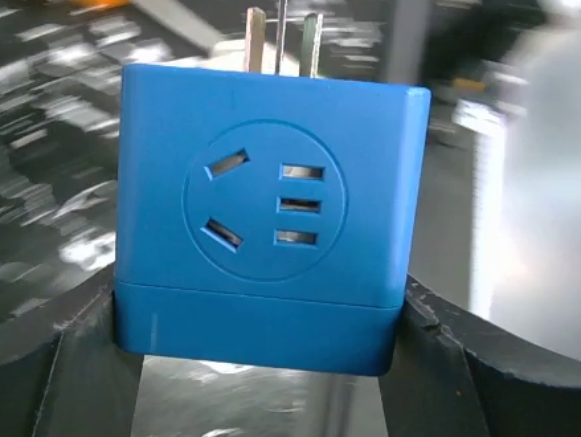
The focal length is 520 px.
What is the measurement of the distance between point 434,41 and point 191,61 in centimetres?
25.6

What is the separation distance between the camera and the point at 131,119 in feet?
0.32

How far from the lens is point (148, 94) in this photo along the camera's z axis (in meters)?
0.10

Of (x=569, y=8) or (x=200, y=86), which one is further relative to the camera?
(x=569, y=8)

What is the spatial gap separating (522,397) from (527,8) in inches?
17.85

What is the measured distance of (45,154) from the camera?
0.37m

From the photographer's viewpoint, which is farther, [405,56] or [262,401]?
[405,56]

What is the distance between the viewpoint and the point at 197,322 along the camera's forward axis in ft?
0.34

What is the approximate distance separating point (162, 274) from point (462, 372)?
0.188 feet

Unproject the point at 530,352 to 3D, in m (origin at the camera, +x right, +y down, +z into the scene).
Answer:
(0.038, 0.021, 0.084)

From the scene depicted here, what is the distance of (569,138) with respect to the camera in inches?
25.86

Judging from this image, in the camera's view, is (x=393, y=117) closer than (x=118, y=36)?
Yes

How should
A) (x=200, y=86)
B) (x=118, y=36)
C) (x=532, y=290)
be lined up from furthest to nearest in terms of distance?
(x=532, y=290) → (x=118, y=36) → (x=200, y=86)

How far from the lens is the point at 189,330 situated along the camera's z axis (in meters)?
0.10

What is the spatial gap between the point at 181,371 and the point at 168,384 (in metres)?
0.01

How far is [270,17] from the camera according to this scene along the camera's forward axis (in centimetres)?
50.3

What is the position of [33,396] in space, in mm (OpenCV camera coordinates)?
(-36, 25, 72)

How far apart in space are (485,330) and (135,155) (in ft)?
0.24

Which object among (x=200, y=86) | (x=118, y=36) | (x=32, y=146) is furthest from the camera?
(x=118, y=36)

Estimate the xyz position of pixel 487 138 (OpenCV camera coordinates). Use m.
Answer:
(0.222, -0.091, 0.589)

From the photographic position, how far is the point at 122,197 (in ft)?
0.33

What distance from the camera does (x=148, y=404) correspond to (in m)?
0.36
